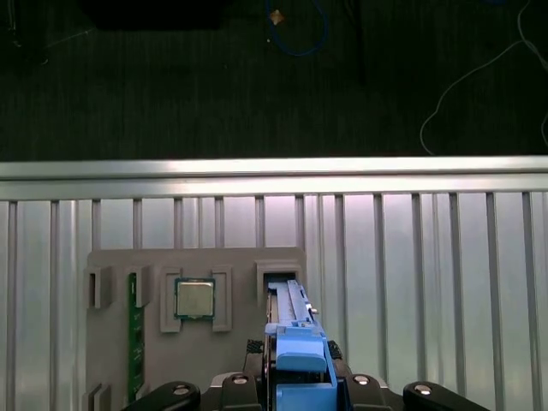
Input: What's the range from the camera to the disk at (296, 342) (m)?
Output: 0.130 m
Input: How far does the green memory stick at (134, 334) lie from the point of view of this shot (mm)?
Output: 297 mm
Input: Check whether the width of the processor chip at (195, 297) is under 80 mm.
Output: yes
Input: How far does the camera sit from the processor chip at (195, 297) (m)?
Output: 0.308 m
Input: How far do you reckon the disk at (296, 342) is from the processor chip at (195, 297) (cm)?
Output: 19.7 cm
